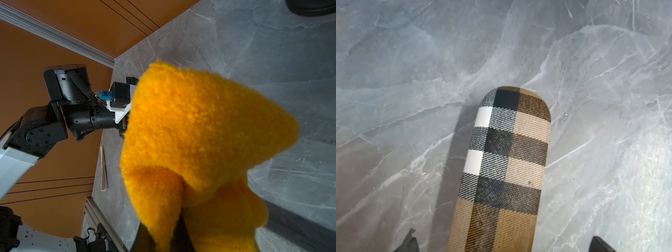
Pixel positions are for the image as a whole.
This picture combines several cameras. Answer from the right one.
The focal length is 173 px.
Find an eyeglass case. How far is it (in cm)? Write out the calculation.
Pixel: (501, 194)
Endpoints: (459, 191), (538, 206)
Apparent size = sqrt((538 - 459)^2 + (206 - 191)^2) = 80 px
True size: about 5.7 cm
Depth = focal length * true size / apparent size = 173 * 5.7 / 80 = 12.3 cm
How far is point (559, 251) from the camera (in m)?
0.14
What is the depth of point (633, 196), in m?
0.14
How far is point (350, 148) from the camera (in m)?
0.17
